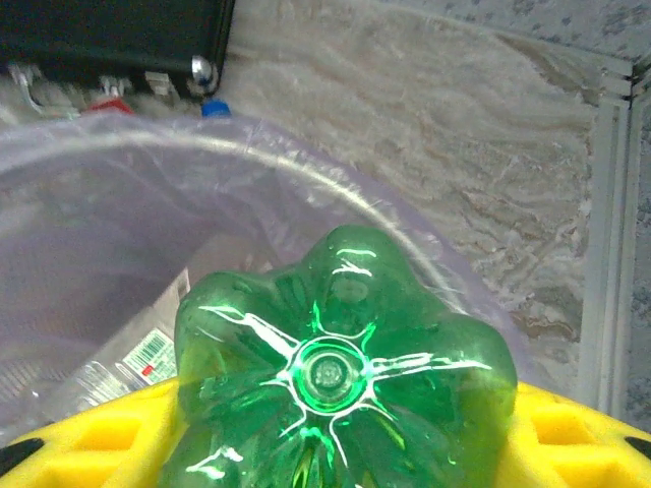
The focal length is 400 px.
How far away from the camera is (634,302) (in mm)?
446

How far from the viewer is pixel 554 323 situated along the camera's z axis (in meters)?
0.428

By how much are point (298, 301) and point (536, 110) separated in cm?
51.1

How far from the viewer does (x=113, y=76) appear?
0.410 meters

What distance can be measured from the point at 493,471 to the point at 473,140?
1.487ft

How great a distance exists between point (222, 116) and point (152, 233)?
0.246 metres

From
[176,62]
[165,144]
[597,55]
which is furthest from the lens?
[597,55]

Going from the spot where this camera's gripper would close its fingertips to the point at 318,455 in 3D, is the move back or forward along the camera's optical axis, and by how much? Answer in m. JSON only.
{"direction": "back", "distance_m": 0.032}

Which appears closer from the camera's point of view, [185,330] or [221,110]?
[185,330]

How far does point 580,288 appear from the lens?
43.8 centimetres

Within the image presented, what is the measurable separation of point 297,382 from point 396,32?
519mm

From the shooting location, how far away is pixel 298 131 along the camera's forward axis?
45.3cm

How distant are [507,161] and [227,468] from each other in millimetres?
482

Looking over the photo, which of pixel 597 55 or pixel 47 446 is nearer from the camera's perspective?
pixel 47 446

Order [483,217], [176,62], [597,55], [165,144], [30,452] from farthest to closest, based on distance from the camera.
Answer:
1. [597,55]
2. [483,217]
3. [176,62]
4. [165,144]
5. [30,452]

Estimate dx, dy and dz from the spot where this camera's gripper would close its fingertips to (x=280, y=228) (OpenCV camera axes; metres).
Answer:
(-0.021, -0.042, 0.075)

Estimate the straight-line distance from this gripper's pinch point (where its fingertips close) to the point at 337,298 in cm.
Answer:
3.1

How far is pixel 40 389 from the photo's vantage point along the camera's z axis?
0.230 meters

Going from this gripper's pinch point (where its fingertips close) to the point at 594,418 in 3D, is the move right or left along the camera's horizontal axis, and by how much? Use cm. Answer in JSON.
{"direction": "right", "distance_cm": 4.5}

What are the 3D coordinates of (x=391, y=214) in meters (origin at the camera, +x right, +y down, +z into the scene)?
(0.024, -0.011, 0.146)

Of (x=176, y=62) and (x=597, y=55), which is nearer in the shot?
(x=176, y=62)

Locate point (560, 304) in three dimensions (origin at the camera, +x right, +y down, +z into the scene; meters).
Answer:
(0.257, 0.066, 0.433)

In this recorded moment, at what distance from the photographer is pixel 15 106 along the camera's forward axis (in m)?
0.436

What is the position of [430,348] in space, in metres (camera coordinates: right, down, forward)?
(0.018, 0.018, 0.068)

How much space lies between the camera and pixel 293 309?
0.074 m

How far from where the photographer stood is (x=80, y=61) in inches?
15.43

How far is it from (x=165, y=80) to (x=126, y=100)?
0.075m
